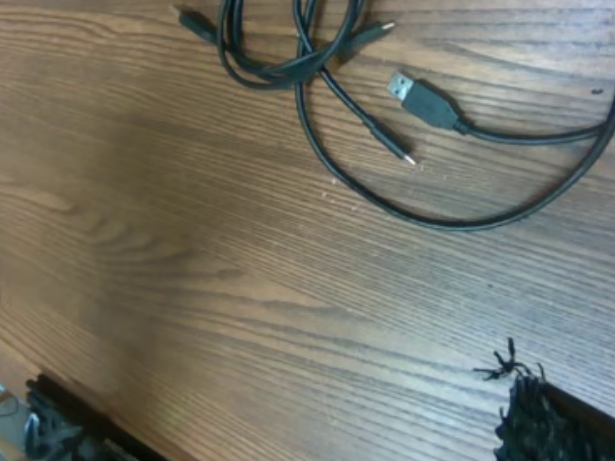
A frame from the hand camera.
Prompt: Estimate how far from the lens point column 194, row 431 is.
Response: ~44.5 centimetres

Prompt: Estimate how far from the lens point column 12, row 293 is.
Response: ~54.7 centimetres

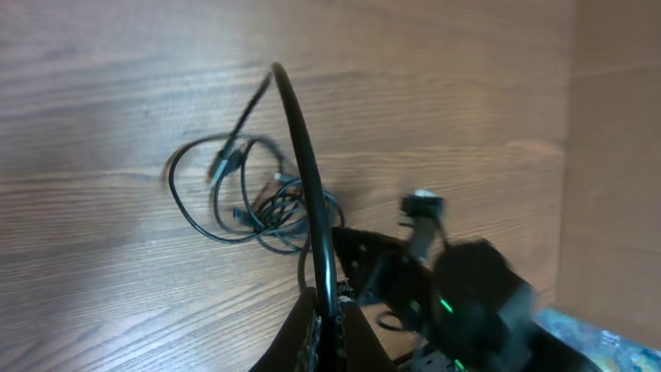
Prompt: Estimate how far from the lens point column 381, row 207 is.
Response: ~53.9 centimetres

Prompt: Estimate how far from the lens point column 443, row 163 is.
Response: ~60.3 centimetres

